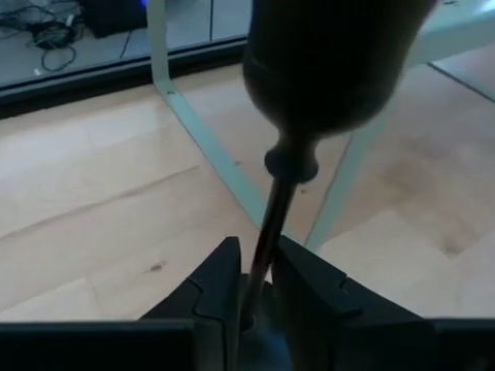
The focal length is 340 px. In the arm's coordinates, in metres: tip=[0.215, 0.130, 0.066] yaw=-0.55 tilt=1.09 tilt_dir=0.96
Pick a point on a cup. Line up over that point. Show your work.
Cup: at (332, 72)
Going straight down, the gripper lands at: (252, 247)
Offset right in the image ~ 0.002 m
Offset up in the image ~ -0.003 m
Image right, in the arm's axes = (cos(yaw), sin(yaw)) = (cos(-0.55), sin(-0.55)) = (0.853, -0.523)
Image up, in the arm's axes = (-sin(yaw), cos(yaw)) = (0.523, 0.853)
Move = offset right * image right + offset up * image up = 0.002 * (0.853, -0.523) + (-0.003) * (0.523, 0.853) = (0.000, -0.004) m
New position = tip + move = (0.215, 0.130) + (0.000, -0.004) = (0.215, 0.126) m
Length of the move = sqrt(0.000**2 + (-0.004)**2) = 0.004 m
Lined up before the move (within 0.02 m)? 0.004 < 0.02, so yes
